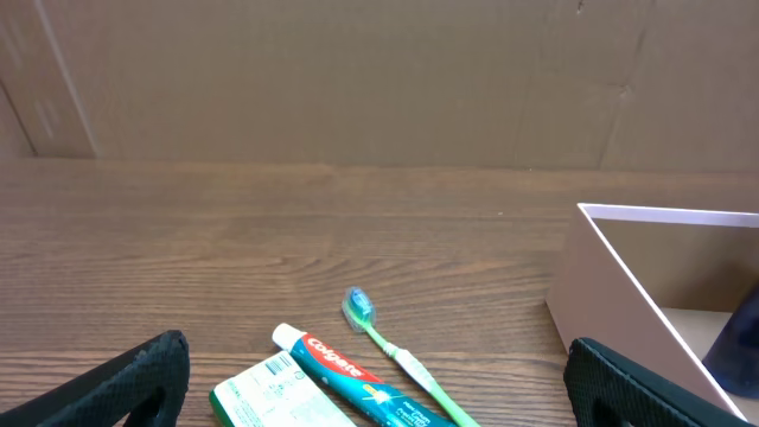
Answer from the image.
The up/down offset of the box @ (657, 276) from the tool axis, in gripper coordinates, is 12.4 cm down.
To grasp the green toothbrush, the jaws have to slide left.
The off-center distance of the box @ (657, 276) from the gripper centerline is 24.4 cm to the right.
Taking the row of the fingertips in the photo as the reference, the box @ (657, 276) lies above it.
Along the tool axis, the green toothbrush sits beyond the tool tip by 18.0 cm.
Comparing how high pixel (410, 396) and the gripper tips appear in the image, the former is lower.
